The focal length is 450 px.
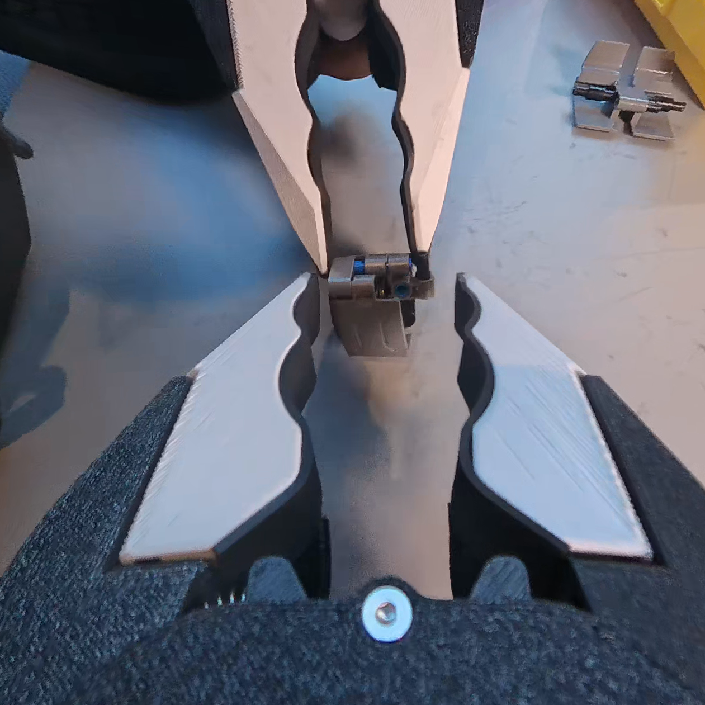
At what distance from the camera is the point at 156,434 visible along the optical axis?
8.4cm

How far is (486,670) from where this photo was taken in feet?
0.159

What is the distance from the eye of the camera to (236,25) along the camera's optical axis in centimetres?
13.6

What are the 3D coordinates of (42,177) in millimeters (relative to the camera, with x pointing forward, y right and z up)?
(241, -155, 92)

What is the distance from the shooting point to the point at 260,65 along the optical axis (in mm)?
138

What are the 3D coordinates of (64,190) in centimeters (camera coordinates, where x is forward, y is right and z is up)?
(23.6, -14.1, 8.3)

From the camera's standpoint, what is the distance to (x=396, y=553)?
0.537 feet

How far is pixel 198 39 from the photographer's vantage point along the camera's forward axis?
25.3 cm

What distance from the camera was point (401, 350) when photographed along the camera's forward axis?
172 mm

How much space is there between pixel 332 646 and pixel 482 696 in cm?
1.6

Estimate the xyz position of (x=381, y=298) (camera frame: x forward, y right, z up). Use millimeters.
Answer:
(155, 12, 20)

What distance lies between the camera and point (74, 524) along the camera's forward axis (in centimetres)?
7.1

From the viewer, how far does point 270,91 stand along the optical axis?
14.0cm

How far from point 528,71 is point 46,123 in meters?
0.282
